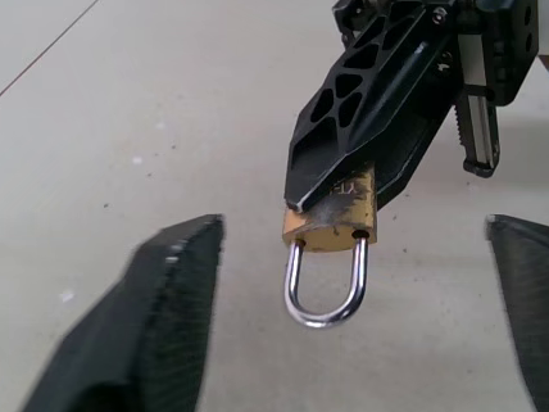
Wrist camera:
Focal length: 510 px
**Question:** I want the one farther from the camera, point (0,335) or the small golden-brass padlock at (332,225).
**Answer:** point (0,335)

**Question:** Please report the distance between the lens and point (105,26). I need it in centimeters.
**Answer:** 40.1 centimeters

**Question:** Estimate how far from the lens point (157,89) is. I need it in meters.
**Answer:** 0.342 meters

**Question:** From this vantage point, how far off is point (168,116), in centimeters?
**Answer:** 31.9 centimeters

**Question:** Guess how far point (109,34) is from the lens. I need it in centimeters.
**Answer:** 39.2 centimeters

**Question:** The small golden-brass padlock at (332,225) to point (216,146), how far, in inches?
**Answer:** 7.4 inches

